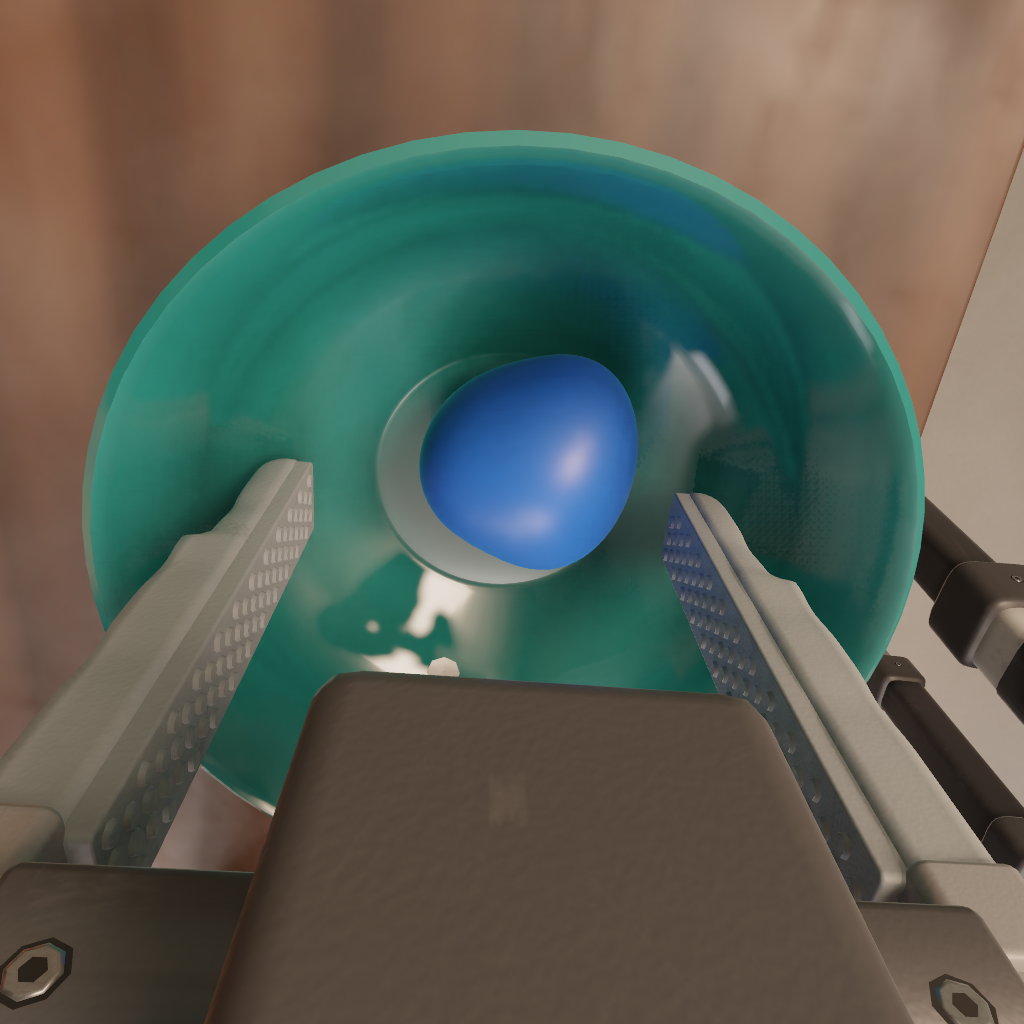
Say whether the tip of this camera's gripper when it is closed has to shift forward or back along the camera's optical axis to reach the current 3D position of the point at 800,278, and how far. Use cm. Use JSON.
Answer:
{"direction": "back", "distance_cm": 5.4}

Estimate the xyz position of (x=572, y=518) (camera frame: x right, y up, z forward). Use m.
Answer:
(0.012, -0.001, 0.140)

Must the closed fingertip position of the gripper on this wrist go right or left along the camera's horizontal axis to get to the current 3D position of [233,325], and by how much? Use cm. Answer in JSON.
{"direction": "left", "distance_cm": 4.4}

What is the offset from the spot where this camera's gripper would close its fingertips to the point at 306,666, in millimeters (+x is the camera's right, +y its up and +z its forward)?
(-45, -38, 8)

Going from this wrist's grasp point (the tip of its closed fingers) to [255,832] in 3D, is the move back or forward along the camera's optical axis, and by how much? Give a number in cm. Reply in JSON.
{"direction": "forward", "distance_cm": 7.1}

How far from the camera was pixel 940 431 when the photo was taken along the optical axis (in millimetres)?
995

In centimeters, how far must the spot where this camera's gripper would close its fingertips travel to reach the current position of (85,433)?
10.2

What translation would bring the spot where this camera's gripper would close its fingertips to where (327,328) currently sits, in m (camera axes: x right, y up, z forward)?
(-0.034, 0.038, -0.016)

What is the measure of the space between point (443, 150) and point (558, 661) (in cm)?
13.1

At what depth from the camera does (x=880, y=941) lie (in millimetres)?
59

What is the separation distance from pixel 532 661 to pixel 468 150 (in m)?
0.130

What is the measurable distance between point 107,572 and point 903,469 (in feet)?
0.459

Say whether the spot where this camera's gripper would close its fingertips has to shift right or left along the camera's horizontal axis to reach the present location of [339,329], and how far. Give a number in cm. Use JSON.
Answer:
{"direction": "left", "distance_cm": 3.2}

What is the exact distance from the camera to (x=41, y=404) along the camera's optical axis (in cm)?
17.6

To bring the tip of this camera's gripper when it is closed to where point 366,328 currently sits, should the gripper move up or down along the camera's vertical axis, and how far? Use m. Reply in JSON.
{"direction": "up", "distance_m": 0.038}

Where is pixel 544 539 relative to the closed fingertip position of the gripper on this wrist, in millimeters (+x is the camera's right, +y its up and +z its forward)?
(11, -6, -27)

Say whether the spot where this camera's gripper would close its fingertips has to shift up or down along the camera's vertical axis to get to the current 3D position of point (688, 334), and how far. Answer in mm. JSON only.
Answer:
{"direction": "up", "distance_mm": 37}

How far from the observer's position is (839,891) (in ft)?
0.124

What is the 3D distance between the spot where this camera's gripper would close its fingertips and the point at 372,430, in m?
0.035

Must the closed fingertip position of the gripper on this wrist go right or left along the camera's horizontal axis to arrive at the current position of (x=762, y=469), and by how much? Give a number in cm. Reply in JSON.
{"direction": "right", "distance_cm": 6.1}
